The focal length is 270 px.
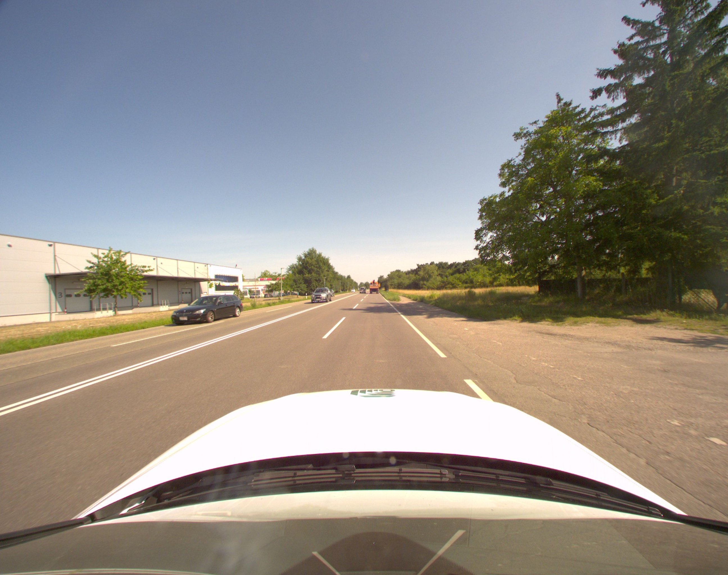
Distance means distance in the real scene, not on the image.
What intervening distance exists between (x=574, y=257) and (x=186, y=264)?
207 ft

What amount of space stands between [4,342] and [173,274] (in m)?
47.0

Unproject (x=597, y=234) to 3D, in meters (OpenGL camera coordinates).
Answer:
(11.27, 2.49, -13.45)

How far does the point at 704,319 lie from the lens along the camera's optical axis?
9362 mm

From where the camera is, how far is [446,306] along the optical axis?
18.9 m

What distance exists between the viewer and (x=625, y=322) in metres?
9.82

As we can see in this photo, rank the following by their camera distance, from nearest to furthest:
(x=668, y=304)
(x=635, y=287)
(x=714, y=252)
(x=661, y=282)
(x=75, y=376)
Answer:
(x=75, y=376)
(x=714, y=252)
(x=668, y=304)
(x=661, y=282)
(x=635, y=287)

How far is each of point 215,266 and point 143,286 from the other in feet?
147

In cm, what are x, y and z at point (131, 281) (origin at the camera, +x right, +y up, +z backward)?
(-2012, 37, -2308)

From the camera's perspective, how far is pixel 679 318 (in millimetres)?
9779

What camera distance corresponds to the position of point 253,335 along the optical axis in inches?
356

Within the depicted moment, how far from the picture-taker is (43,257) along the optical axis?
1233 inches

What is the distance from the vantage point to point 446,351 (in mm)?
6491

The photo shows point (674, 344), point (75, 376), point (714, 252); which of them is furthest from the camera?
point (714, 252)

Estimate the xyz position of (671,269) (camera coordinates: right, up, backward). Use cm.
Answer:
(1358, 73, -1223)

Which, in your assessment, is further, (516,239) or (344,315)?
(516,239)

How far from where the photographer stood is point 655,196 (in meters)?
11.3

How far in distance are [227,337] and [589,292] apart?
20.3 metres

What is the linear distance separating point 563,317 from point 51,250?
5042 centimetres

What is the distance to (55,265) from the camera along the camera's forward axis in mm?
32490

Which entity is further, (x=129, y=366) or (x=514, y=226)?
(x=514, y=226)

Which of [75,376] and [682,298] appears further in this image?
[682,298]

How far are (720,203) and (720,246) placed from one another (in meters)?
1.95
